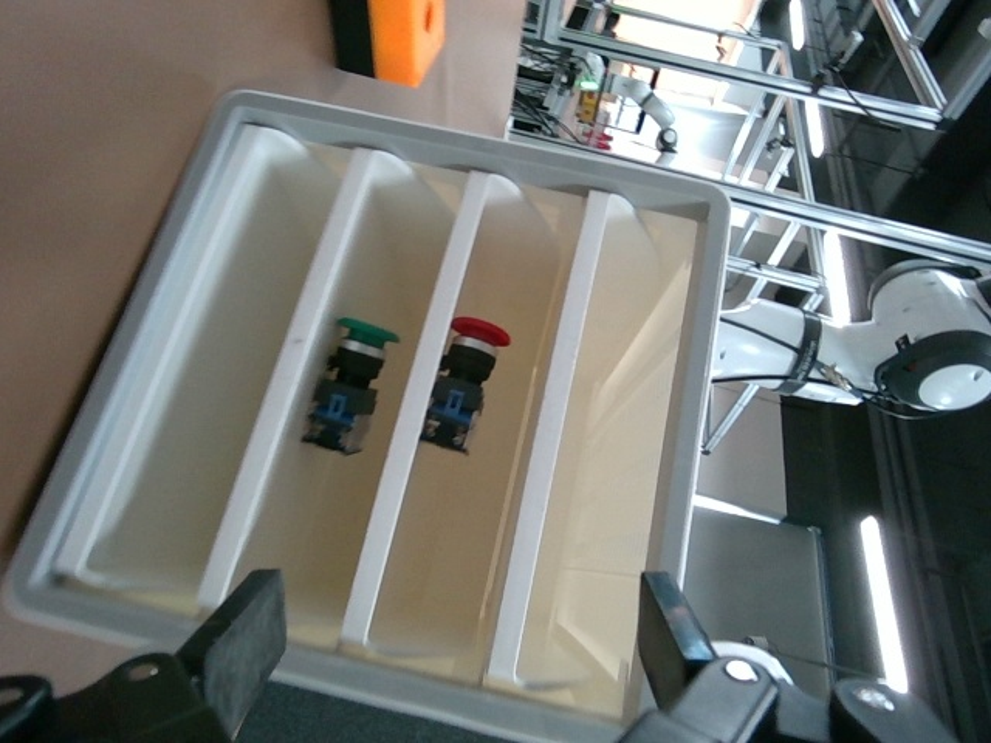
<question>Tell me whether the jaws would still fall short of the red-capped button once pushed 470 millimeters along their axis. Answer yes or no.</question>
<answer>No</answer>
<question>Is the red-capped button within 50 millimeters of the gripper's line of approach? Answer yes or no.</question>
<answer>No</answer>
